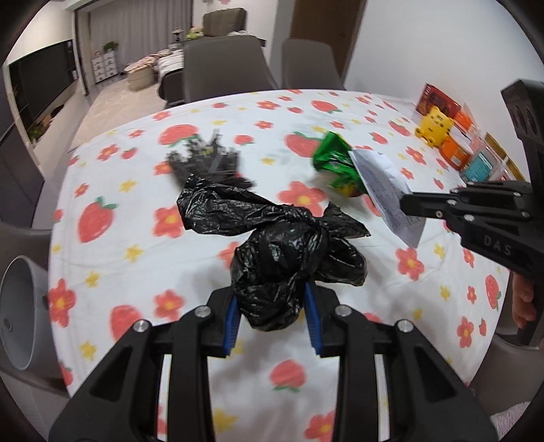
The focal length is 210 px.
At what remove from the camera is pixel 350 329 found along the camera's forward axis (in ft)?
0.21

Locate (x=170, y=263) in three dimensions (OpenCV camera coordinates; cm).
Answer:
(-11.6, 4.8, 21.2)

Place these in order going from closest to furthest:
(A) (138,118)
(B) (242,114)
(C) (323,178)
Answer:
(C) (323,178) → (B) (242,114) → (A) (138,118)

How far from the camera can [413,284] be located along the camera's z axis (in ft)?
0.75

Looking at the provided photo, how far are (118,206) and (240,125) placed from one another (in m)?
0.27

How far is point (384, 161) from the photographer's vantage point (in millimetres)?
157

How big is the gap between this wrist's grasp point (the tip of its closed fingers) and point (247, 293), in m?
0.04

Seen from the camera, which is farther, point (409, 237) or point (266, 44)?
point (266, 44)

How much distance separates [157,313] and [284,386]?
0.482 ft

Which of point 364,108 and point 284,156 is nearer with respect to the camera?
point 284,156

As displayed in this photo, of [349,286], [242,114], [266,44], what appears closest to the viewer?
[349,286]

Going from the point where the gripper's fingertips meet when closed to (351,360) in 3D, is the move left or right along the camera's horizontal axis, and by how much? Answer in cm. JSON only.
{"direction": "right", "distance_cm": 2.4}

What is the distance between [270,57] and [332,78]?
1.13 meters

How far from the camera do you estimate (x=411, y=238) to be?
0.544 ft

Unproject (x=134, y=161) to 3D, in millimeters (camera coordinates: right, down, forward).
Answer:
(-247, -105, 300)

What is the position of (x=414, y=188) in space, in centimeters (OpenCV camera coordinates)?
(28.2, -6.5, 34.6)

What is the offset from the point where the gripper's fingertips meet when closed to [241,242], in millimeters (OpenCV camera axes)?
(-37, -10, 108)

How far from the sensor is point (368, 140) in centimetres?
41.7

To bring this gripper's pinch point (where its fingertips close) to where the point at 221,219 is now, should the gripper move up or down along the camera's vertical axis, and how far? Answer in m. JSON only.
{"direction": "up", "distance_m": 0.036}

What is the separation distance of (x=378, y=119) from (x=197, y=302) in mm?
638

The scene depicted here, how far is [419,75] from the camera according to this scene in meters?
0.66

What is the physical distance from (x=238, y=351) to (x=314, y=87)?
119.1 centimetres

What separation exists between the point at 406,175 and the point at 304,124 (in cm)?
24.5

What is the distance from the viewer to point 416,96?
0.74 m

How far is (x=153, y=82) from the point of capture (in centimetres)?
239.4

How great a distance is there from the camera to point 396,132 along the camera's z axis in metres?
0.49

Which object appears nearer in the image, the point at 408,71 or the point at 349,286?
the point at 349,286
